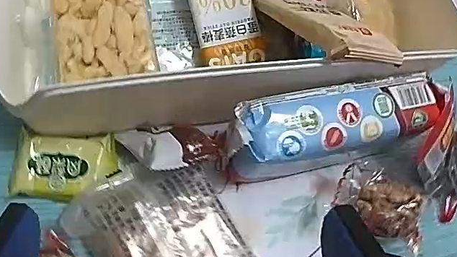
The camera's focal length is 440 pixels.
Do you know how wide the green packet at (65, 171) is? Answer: 41 mm
